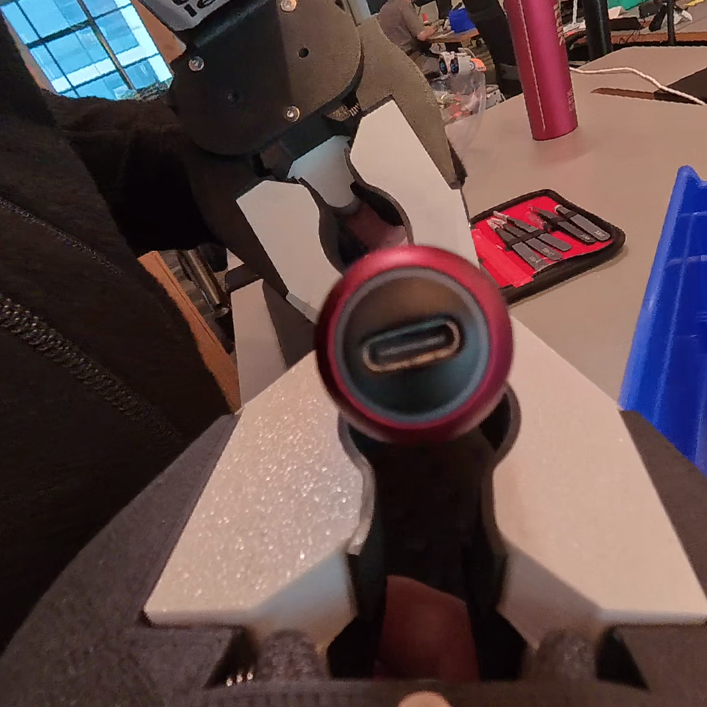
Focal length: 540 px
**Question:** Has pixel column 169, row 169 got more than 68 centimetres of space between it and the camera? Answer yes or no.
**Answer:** No.

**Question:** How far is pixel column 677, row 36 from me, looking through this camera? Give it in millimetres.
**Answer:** 2020 millimetres.

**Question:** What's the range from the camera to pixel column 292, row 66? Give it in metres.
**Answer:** 0.20 metres.

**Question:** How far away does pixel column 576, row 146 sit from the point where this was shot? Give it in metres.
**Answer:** 0.61 metres.

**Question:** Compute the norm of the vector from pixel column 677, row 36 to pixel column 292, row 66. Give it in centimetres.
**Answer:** 258 centimetres.

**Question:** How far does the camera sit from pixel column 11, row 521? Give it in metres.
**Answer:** 0.18 metres.

